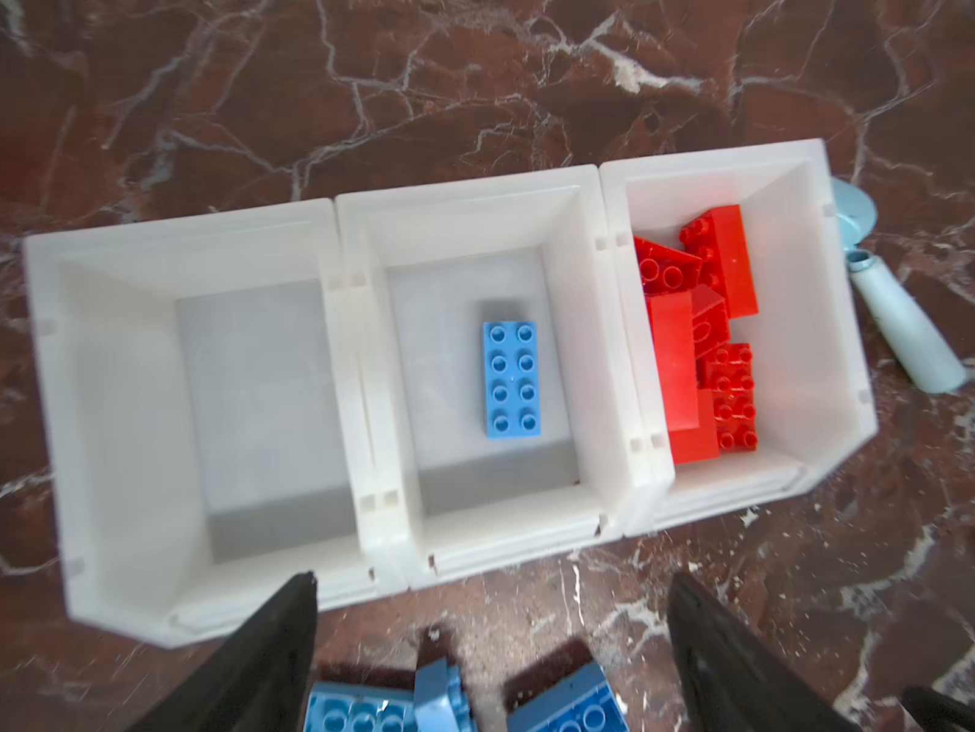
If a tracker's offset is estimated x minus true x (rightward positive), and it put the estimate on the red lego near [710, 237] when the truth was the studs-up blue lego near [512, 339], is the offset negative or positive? positive
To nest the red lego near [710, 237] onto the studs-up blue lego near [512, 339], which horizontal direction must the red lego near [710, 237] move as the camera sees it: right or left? left
